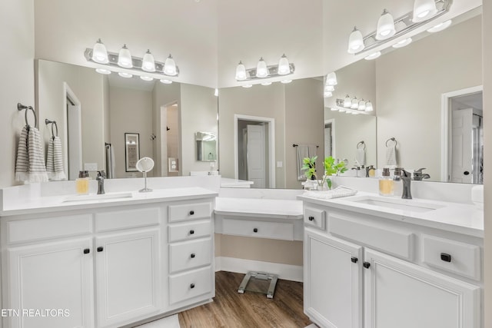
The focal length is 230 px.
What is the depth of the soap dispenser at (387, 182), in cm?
163.5
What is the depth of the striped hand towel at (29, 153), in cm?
152.5
